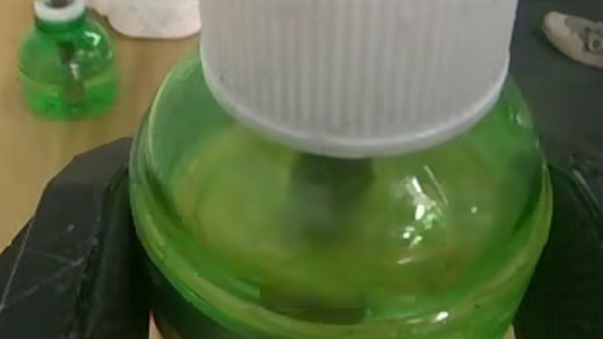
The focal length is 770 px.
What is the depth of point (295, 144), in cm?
6.2
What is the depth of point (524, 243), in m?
0.070
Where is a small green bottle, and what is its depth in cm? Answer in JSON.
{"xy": [68, 72], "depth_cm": 33.6}
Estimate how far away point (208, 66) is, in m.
0.065
